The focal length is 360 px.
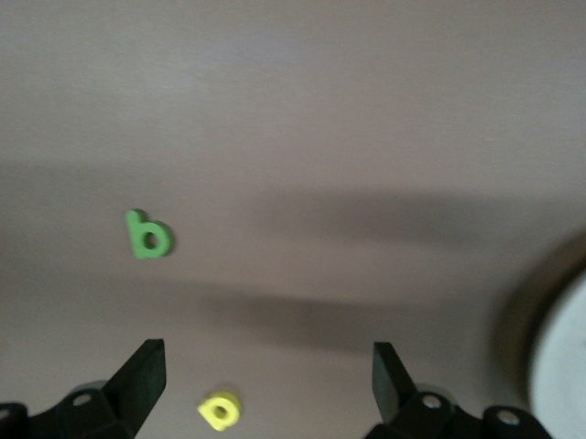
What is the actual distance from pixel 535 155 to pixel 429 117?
0.221ft

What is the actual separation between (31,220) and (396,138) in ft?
0.804

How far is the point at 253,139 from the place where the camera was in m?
0.217

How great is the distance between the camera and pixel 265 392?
25.5cm

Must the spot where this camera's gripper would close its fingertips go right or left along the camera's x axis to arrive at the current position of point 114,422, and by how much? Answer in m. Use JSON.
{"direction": "left", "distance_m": 0.039}

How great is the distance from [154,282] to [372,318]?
15.0cm

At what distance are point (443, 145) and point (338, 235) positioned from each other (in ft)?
0.274

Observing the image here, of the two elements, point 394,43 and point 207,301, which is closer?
point 394,43

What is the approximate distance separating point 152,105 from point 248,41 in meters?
0.070

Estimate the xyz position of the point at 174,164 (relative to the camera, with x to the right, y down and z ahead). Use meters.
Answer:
(-0.076, -0.036, 0.223)

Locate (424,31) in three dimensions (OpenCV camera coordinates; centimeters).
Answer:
(7.3, -10.7, 19.8)

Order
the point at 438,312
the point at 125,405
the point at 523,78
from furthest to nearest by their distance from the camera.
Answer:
the point at 438,312 > the point at 523,78 > the point at 125,405

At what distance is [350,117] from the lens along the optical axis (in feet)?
0.692

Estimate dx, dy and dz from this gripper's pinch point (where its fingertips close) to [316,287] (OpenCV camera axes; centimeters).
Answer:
(2.5, -1.5, 7.2)

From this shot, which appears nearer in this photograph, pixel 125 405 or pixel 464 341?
pixel 125 405

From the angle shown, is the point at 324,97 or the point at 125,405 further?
the point at 324,97

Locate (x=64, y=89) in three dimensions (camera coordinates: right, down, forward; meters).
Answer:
(-0.143, -0.082, 0.217)

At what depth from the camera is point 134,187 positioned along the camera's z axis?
22.8 centimetres

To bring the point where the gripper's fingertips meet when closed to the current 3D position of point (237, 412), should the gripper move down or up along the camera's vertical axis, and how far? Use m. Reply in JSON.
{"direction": "down", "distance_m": 0.078}

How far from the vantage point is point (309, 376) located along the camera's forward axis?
250 mm

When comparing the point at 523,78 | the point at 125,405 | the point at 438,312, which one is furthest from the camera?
the point at 438,312

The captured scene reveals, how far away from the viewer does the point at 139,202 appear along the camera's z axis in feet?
0.755

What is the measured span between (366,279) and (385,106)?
10.9 centimetres

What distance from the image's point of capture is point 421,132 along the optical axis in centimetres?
21.0

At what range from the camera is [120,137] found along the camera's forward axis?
22.2 cm

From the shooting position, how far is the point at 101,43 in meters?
0.210

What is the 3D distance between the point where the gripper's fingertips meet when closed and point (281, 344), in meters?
0.086
